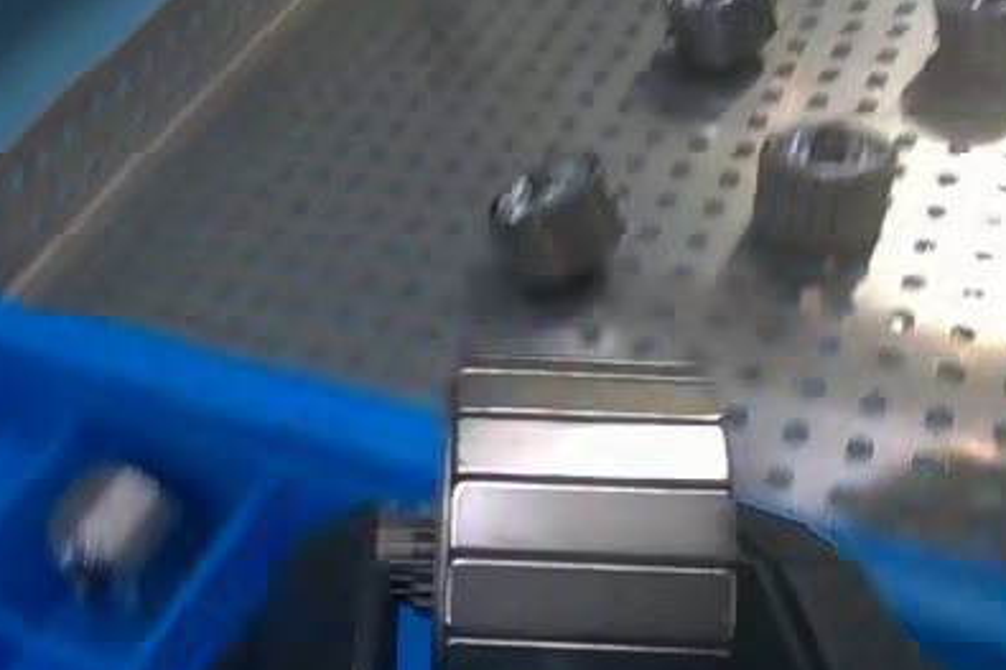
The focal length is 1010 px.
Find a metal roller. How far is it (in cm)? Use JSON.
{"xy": [569, 571], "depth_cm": 7.8}
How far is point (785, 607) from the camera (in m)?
0.07
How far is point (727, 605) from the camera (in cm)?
7.8
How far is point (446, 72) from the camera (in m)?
0.38
